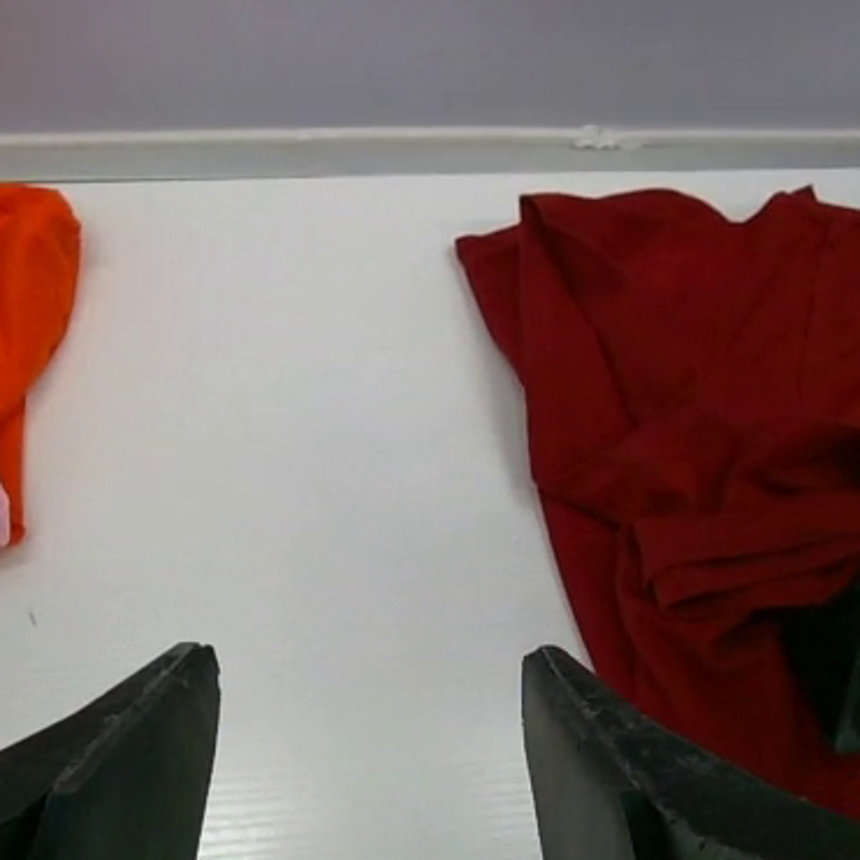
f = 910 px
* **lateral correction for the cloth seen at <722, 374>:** right
